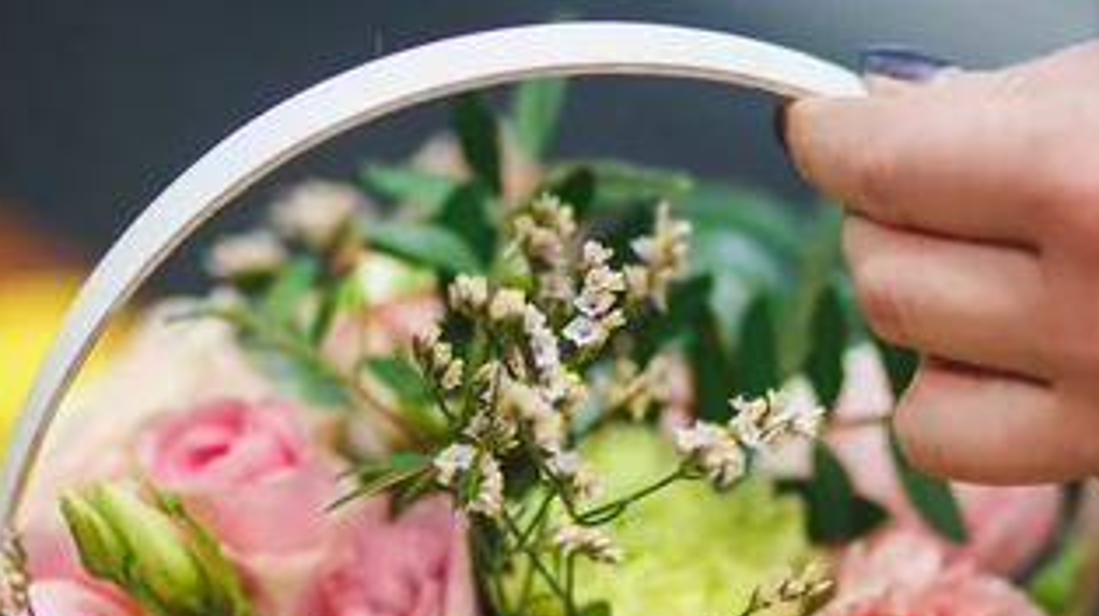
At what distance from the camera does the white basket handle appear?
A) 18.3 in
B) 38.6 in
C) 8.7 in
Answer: A) 18.3 in
